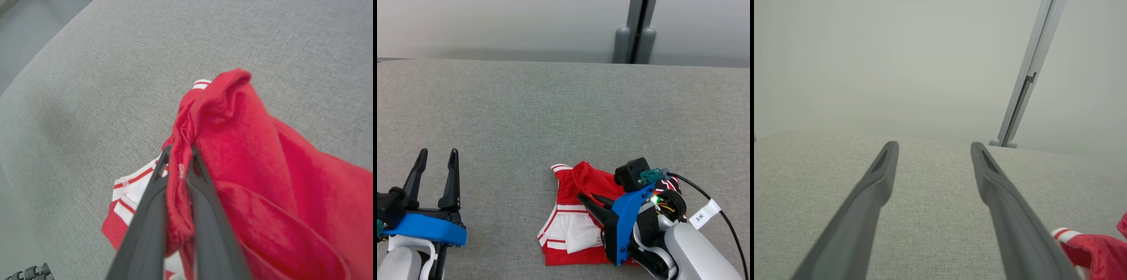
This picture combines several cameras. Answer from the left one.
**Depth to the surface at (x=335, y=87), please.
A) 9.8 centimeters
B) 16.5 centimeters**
B

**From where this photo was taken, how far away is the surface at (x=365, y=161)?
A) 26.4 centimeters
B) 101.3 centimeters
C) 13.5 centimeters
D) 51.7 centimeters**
C

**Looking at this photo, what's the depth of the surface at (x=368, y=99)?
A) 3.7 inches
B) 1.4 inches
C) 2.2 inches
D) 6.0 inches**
D

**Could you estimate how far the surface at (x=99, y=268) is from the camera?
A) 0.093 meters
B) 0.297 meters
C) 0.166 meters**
C

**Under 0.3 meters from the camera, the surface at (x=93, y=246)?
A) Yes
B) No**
A

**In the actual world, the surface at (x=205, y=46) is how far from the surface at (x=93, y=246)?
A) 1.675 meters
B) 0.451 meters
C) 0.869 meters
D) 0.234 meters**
D

